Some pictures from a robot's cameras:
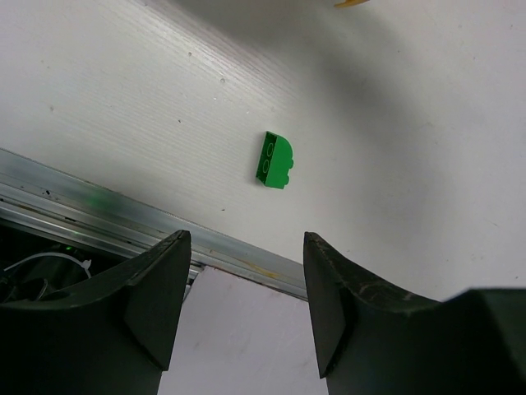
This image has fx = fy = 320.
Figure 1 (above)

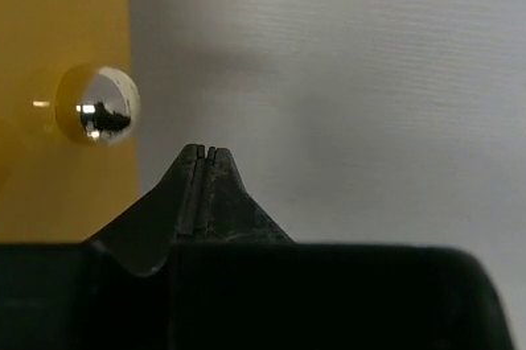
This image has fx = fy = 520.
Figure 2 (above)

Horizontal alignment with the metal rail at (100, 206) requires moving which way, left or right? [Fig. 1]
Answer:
left
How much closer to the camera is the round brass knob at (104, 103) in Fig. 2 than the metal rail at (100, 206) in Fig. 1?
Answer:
16.1 cm
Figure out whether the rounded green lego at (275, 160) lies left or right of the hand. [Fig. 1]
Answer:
right
